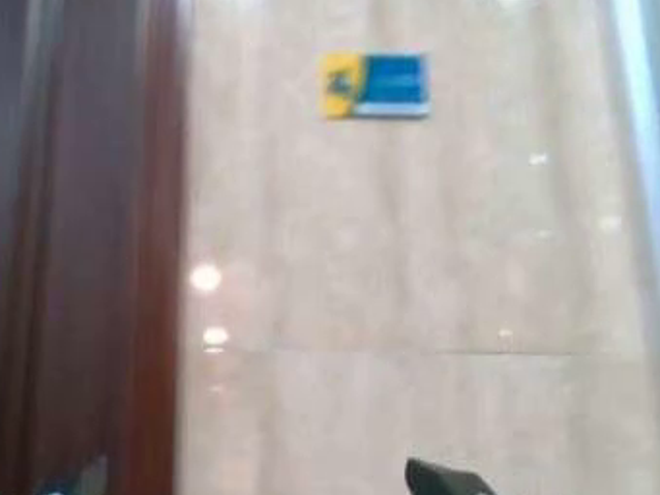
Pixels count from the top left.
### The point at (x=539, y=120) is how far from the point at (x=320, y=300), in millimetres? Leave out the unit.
286

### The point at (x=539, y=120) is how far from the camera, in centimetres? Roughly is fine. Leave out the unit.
74

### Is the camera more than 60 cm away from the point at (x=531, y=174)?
yes

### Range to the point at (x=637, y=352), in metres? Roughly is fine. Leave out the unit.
0.68

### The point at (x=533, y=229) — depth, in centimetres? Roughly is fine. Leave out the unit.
70

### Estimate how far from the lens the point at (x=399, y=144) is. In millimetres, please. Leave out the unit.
717

